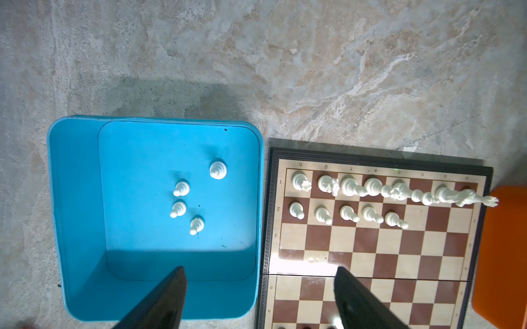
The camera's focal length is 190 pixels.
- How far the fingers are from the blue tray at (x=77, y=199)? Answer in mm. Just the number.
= 202
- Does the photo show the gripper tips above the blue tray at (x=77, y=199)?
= no
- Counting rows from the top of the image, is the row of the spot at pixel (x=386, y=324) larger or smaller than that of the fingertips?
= larger
